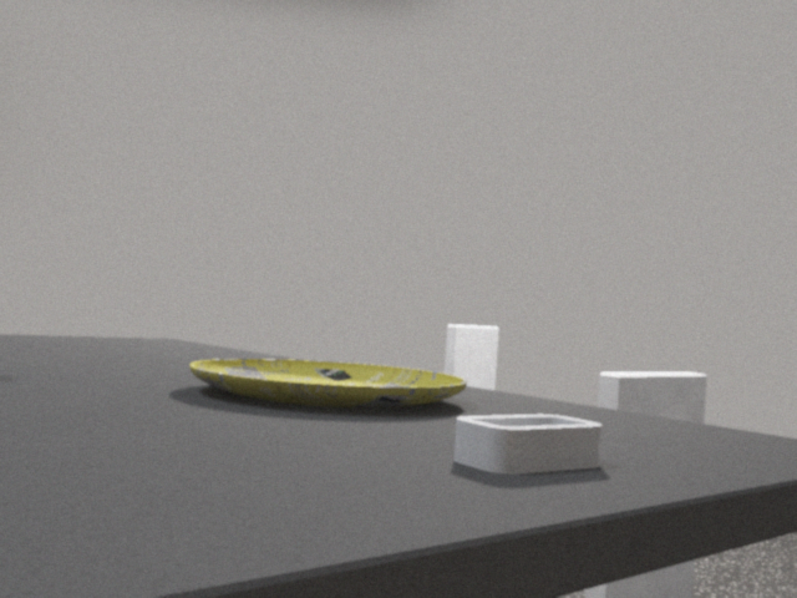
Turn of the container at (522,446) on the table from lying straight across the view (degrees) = 35
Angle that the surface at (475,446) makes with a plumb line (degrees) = 0
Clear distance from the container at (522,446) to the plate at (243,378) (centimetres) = 14.7
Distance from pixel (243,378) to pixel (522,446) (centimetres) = 26.1
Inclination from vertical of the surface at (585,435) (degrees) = 0
